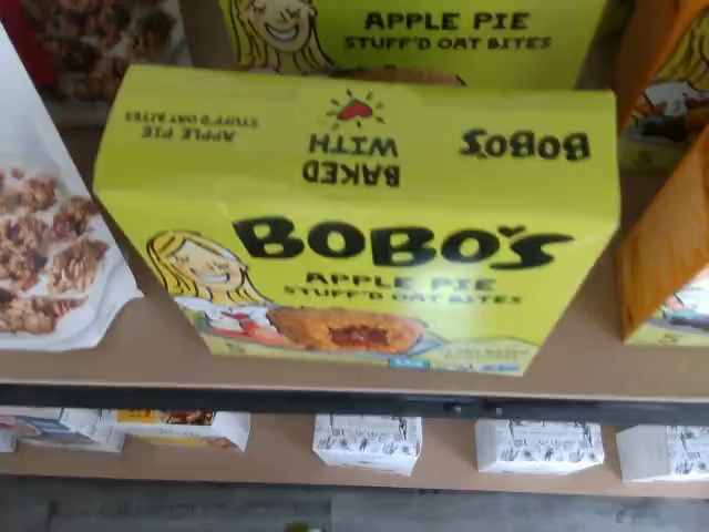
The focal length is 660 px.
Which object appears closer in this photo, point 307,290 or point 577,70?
point 307,290

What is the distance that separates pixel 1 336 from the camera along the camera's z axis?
0.32 metres

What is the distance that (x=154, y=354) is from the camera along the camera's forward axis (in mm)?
340

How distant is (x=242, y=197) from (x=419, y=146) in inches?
2.16

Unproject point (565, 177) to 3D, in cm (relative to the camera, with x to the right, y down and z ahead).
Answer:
(5.8, -2.9, 19.4)

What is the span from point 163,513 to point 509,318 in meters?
0.90

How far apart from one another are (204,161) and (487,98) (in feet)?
0.29

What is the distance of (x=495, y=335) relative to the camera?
276mm

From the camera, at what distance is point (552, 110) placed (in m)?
0.20

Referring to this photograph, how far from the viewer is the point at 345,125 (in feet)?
0.67

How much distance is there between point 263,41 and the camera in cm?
29.3

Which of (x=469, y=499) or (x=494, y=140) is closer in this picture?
(x=494, y=140)

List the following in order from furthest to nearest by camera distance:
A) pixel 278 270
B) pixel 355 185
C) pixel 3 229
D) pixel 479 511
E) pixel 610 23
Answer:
pixel 479 511 > pixel 610 23 > pixel 3 229 > pixel 278 270 > pixel 355 185

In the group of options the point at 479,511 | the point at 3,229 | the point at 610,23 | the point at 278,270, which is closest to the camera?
the point at 278,270

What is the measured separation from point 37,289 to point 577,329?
0.25 m

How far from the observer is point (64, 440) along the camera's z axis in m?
0.90

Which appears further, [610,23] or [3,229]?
[610,23]

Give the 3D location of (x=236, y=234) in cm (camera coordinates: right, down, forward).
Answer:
(-4.1, -1.4, 21.3)

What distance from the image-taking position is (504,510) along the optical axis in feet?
3.24

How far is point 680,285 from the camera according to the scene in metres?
0.26

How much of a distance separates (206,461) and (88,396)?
64.2 cm

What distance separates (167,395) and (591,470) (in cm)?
74.8

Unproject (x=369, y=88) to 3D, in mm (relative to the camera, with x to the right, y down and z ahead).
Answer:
(2, -59, 208)
